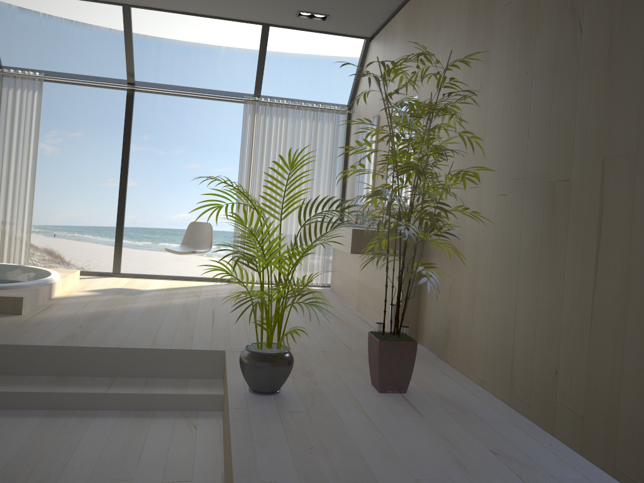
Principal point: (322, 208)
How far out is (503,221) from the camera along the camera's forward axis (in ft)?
9.53

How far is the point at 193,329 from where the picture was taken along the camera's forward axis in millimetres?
3823

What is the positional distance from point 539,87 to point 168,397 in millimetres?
2490

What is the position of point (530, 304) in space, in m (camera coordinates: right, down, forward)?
(0.97, 0.45, 2.60)

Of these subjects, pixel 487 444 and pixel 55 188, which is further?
pixel 55 188

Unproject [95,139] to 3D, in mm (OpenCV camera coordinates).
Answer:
(-6245, -1883, 15377)

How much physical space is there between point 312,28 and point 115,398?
13.5 feet

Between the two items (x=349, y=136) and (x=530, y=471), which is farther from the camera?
(x=349, y=136)

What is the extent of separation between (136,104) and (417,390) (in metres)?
14.7

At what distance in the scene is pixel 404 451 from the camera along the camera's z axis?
2.08 m

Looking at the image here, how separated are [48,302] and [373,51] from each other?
3.84 metres

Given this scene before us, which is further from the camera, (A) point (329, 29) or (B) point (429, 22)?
(A) point (329, 29)

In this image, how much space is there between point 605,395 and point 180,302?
3564mm

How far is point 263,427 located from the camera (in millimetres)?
2209

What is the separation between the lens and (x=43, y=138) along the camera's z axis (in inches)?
579

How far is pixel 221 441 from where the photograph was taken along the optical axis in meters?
2.67

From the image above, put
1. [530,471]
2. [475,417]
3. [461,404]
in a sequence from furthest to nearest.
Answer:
[461,404] → [475,417] → [530,471]

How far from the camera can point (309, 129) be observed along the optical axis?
6349 mm

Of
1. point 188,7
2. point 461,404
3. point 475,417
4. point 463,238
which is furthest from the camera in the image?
point 188,7

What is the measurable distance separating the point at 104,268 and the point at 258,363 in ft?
46.9

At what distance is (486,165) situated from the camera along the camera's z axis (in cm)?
314

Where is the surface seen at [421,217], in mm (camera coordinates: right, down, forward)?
(482, 48, 2711)

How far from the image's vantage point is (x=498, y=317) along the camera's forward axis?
288 cm
